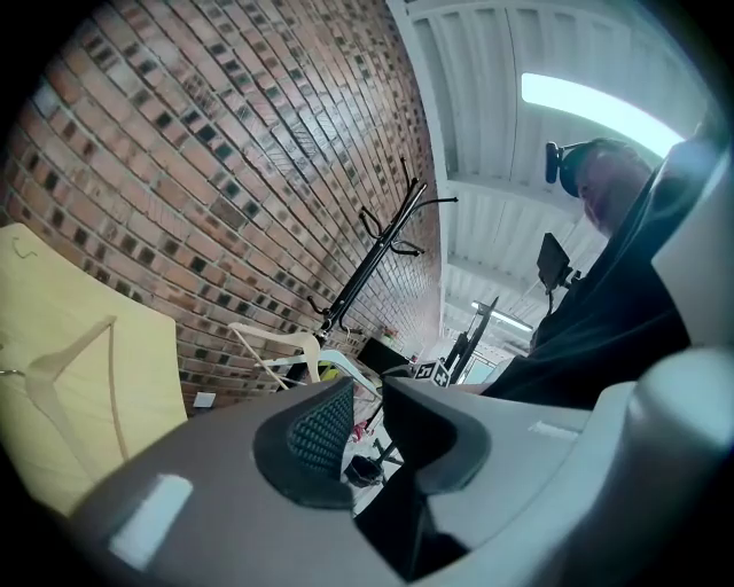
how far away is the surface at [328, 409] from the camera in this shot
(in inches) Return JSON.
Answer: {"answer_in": 3.2}
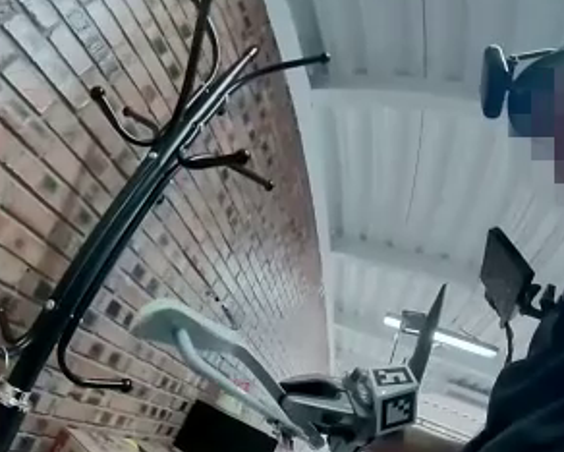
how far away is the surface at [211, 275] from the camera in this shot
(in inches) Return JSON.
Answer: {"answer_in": 41.8}
